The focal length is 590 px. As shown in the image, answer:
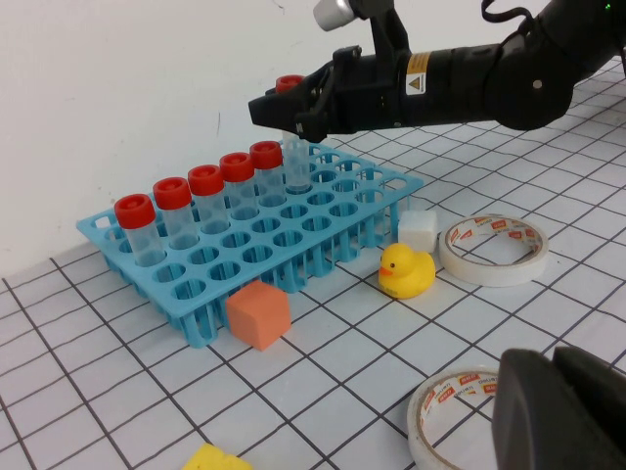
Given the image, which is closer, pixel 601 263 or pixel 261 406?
pixel 261 406

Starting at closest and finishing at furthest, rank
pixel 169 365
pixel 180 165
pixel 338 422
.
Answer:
pixel 338 422 → pixel 169 365 → pixel 180 165

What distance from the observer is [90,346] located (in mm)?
475

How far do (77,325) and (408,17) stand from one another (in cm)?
59.5

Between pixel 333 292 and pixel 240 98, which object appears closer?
pixel 333 292

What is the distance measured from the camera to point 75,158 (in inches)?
23.03

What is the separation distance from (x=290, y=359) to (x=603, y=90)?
0.681m

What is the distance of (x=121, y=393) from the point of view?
427mm

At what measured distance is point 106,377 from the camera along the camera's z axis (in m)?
0.442

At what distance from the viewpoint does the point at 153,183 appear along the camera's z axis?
651 millimetres

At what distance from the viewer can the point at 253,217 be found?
533 millimetres

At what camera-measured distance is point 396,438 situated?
37.1 centimetres

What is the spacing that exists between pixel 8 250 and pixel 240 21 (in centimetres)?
33.5

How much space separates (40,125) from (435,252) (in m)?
0.381

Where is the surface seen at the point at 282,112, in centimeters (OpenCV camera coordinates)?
(-2.7, -10.5, 48.6)

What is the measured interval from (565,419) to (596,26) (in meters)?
0.354

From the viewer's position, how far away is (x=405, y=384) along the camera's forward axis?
40.9cm

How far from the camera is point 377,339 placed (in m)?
0.451

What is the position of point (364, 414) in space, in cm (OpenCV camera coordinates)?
(3.2, 11.4, 39.0)

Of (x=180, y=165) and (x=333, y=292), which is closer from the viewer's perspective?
(x=333, y=292)

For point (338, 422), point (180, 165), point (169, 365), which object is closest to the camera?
point (338, 422)

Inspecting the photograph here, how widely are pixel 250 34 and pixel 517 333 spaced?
1.421 feet

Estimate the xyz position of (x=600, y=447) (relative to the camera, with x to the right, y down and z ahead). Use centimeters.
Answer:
(3.7, 2.7, 7.8)
